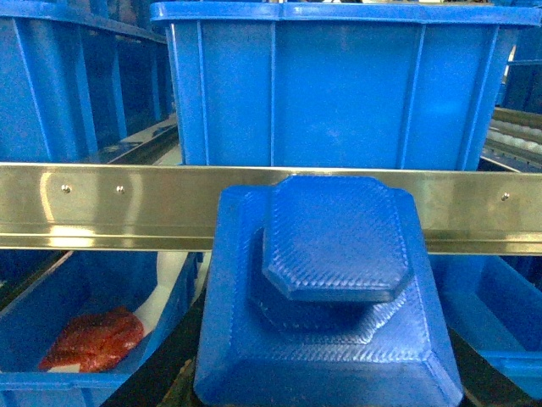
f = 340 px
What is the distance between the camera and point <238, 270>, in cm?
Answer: 6.5 cm
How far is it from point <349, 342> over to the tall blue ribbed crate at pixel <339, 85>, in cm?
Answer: 29.0 cm
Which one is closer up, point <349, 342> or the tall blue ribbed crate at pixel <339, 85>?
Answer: point <349, 342>
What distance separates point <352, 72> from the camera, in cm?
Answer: 30.7 cm
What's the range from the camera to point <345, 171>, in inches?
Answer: 13.0 in
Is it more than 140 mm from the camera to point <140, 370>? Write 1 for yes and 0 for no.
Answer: 0
